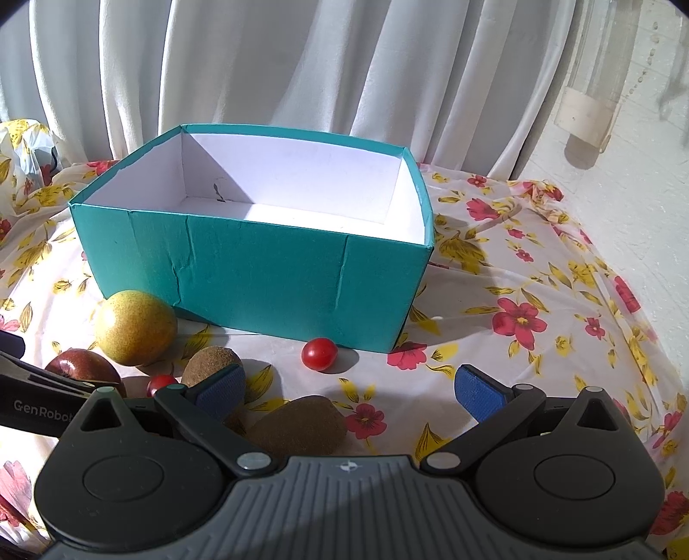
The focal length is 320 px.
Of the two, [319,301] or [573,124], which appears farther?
[573,124]

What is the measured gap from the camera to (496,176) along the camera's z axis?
637 millimetres

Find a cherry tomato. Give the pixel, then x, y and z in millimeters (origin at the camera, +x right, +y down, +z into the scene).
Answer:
[318, 353], at (-22, 46, 233)

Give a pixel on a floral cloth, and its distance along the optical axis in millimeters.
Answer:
(537,310), 340 millimeters

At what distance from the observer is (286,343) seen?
25.6 centimetres

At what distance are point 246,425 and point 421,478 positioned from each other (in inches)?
7.08

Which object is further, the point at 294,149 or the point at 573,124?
the point at 573,124

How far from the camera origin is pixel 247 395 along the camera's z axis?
0.216m

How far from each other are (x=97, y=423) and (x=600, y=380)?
1.376 feet

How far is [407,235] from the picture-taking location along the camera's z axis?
291 millimetres

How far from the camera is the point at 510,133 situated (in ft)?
1.849

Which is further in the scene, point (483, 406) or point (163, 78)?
point (163, 78)

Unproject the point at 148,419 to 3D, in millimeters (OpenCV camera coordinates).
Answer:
(-57, 37, 73)

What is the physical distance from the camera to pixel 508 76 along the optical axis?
1.532ft

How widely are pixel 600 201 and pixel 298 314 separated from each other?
55.7 centimetres

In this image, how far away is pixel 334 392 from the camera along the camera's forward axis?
23.1 centimetres

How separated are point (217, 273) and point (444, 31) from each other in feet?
1.688

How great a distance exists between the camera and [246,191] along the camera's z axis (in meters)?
0.389

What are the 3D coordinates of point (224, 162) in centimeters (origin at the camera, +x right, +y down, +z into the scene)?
(-15.6, -16.0, 36.1)

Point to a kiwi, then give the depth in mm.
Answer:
(302,424), 179 mm
